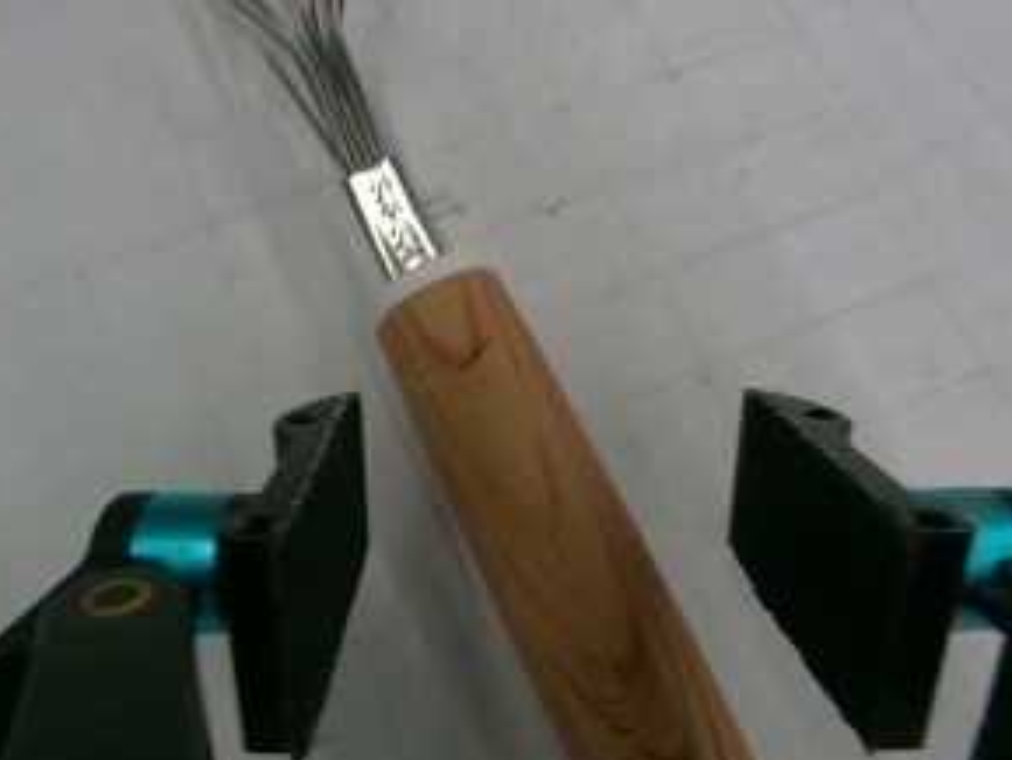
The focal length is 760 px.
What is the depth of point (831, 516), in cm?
7.1
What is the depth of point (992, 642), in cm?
10.5
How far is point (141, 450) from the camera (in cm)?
12.4
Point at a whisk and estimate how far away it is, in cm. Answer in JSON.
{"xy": [555, 565], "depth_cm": 10.1}
